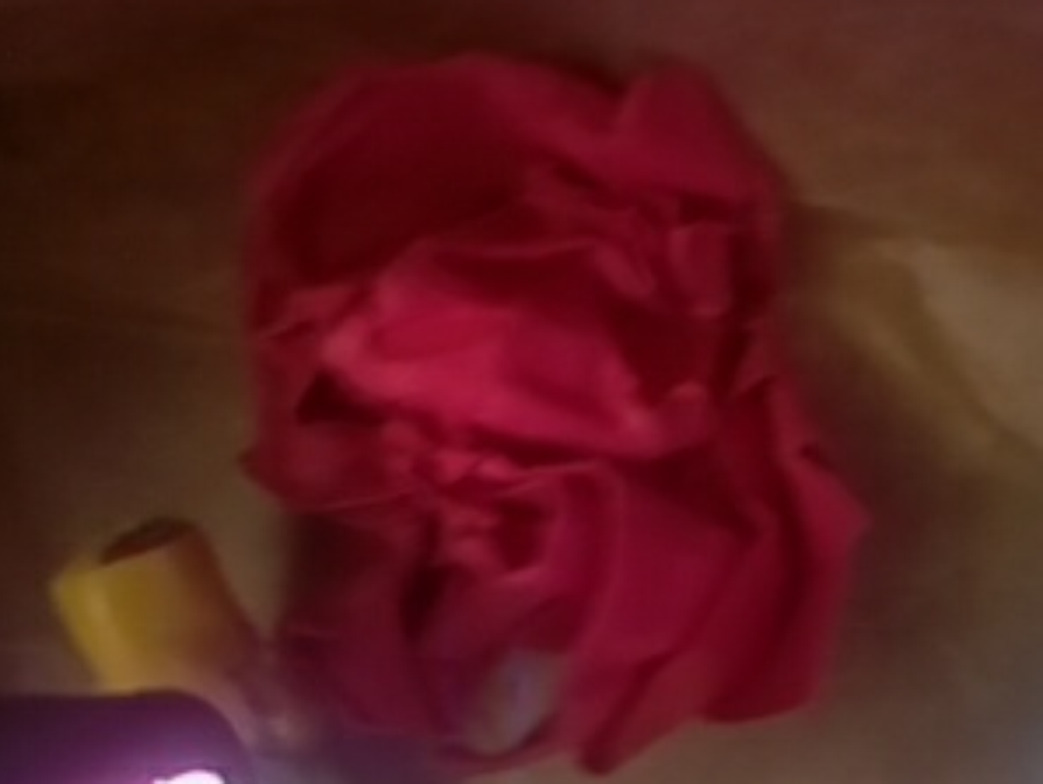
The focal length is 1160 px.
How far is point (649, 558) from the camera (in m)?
0.089
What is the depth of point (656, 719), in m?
0.096
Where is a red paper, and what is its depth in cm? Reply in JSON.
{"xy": [540, 435], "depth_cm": 8.7}
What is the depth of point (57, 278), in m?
0.126
